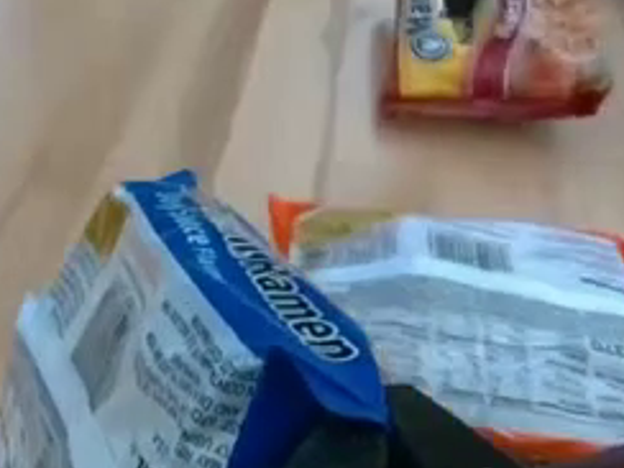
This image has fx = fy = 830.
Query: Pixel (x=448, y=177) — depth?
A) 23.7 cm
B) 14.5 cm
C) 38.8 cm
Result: C
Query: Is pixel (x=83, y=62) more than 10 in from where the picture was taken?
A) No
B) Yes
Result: B
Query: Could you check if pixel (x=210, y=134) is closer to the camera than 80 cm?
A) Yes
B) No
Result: A
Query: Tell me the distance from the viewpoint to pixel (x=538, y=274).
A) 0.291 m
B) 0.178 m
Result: A
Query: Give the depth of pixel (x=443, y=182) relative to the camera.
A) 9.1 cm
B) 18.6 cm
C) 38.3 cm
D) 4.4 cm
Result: C
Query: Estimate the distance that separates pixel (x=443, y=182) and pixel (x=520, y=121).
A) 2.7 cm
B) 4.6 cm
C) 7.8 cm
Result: C
